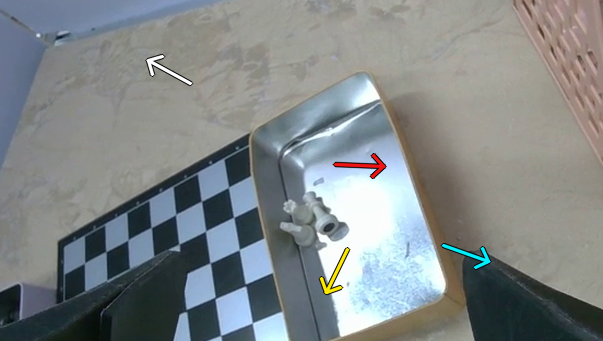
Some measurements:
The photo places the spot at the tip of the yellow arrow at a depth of 36 centimeters.
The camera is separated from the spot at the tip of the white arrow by 61 centimeters.
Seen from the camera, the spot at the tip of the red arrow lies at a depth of 38 centimeters.
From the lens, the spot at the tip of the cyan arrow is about 13 centimeters away.
